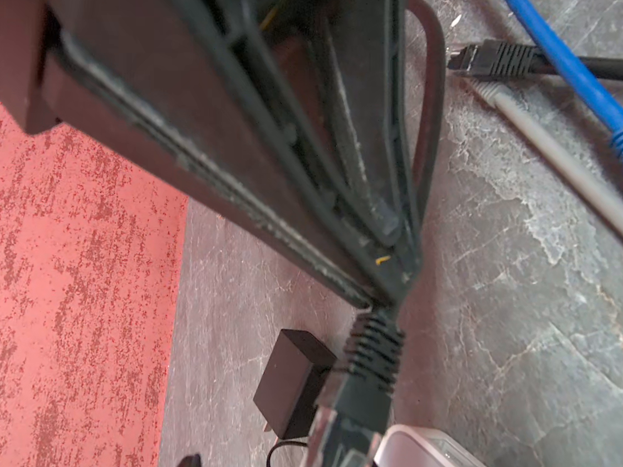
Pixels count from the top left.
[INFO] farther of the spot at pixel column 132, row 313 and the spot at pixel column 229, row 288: the spot at pixel column 132, row 313
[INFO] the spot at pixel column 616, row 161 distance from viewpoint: 5.5 inches
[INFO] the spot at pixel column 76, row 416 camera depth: 16.0 inches
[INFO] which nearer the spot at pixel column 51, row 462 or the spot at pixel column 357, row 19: the spot at pixel column 357, row 19
